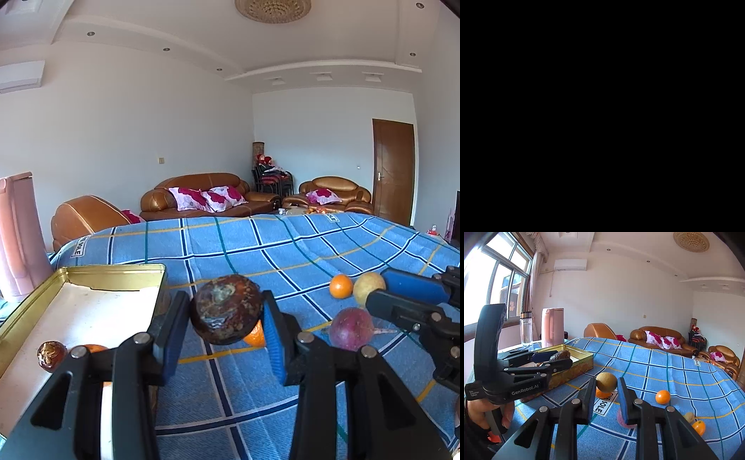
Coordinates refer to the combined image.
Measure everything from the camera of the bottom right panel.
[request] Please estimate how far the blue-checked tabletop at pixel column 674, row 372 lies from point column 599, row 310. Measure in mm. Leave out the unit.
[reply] 2447
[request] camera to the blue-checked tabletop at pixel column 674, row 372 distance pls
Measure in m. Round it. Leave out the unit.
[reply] 0.35
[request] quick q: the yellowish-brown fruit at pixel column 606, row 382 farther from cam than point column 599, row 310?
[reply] Nope
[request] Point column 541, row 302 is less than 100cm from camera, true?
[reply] Nope
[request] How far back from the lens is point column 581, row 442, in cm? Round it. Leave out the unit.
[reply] 13
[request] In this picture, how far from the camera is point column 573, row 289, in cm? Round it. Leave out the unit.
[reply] 217
